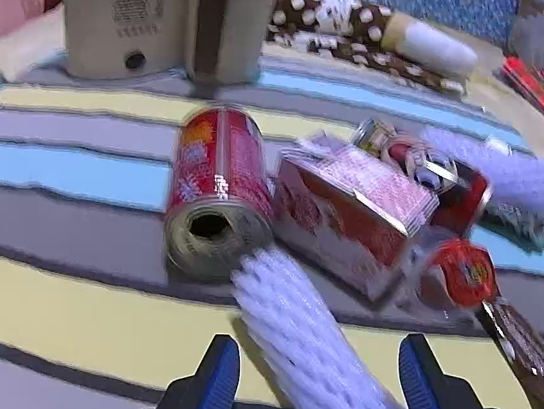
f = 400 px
the red can est. width	4.4cm
larger camera distance the red can or the white foam sleeve	the red can
lens-to-striped cloth distance	14.8cm
